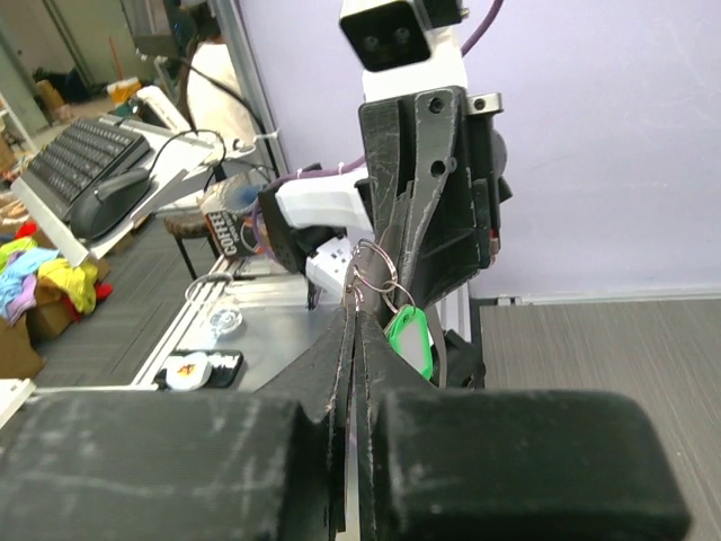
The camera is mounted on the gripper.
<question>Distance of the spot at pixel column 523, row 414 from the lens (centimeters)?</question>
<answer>3.4 centimeters</answer>
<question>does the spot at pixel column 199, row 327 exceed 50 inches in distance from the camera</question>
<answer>No</answer>
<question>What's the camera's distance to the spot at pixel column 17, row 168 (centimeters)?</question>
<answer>345.1 centimeters</answer>
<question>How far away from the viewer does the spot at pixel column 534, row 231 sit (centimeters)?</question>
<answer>75.5 centimeters</answer>
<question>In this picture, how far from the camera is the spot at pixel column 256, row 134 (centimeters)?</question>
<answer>69.9 centimeters</answer>
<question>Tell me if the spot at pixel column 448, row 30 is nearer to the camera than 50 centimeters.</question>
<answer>Yes</answer>
